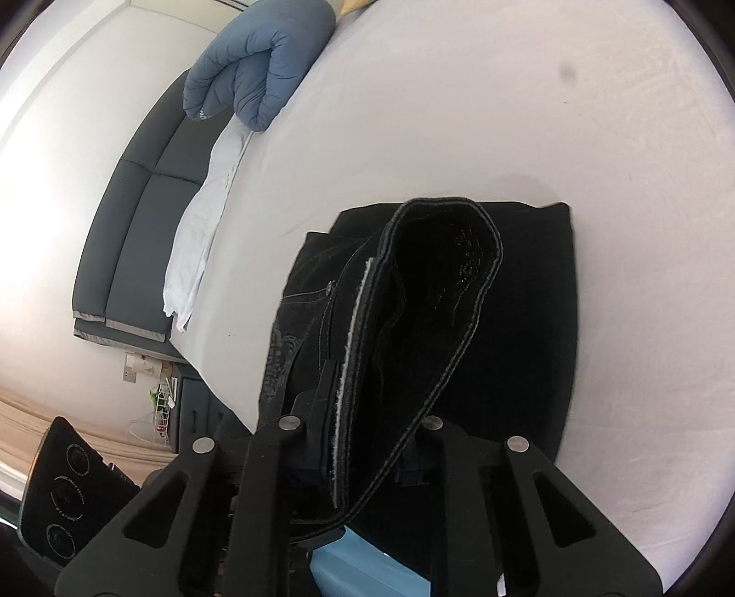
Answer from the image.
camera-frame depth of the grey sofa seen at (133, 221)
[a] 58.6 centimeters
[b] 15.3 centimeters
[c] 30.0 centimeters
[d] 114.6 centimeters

[d] 114.6 centimeters

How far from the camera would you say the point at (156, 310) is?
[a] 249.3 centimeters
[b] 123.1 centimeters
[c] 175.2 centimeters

[b] 123.1 centimeters

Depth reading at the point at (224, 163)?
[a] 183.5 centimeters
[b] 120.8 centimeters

[b] 120.8 centimeters

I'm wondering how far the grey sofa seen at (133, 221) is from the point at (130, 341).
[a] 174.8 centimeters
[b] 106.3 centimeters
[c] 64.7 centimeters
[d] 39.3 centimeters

[c] 64.7 centimeters

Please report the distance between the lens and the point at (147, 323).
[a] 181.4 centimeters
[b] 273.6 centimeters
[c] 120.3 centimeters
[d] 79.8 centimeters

[c] 120.3 centimeters

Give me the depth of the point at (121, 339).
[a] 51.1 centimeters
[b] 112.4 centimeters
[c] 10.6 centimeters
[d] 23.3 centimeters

[b] 112.4 centimeters

